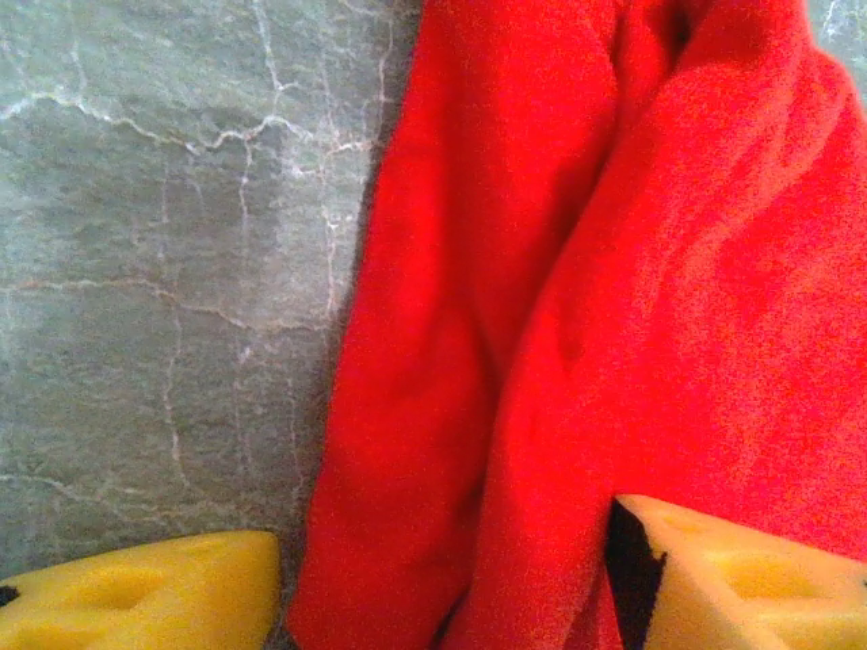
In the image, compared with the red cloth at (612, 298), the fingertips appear lower.
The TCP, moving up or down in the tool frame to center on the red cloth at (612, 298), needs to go 4 cm up.
